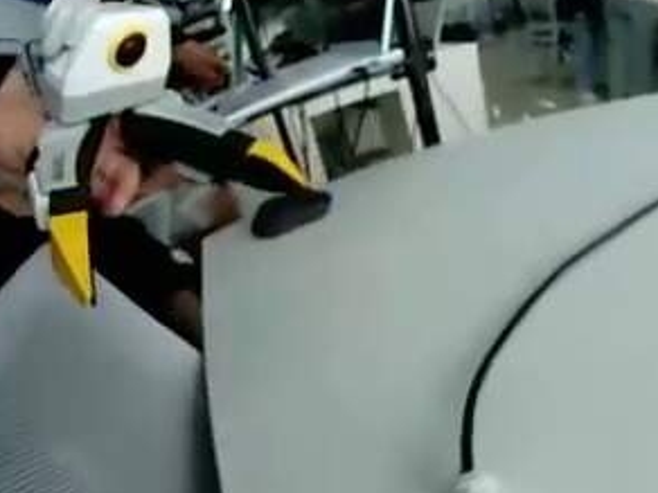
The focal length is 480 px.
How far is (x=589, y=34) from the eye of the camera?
334.8cm

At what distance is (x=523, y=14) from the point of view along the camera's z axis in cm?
417.3

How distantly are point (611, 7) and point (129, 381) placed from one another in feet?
12.15

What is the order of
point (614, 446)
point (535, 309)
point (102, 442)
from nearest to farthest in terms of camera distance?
point (614, 446), point (102, 442), point (535, 309)

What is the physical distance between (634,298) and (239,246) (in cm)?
43.3

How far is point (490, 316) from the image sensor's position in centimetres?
31.3

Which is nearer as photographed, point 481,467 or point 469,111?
point 481,467

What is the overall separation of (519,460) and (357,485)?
0.09 metres

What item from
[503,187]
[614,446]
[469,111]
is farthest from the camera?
[469,111]

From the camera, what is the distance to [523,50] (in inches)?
170.46

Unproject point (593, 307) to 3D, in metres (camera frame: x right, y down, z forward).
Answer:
(0.178, 0.037, 0.286)

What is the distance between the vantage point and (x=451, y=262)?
390 millimetres

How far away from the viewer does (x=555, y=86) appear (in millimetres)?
3742

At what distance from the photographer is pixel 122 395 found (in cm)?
30.4

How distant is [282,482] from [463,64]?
1972 millimetres

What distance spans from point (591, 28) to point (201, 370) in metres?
4.15

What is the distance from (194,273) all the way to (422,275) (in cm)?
62.9

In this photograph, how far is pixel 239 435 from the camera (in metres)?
0.29

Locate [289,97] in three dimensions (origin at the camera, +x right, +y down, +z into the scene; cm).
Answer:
(-6.1, -19.8, 61.8)

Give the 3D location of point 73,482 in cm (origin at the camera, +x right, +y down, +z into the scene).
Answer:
(-15.8, 11.9, 22.3)

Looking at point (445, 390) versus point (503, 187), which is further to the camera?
point (503, 187)

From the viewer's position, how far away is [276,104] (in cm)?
61.7

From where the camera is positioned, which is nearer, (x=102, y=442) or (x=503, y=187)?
(x=102, y=442)
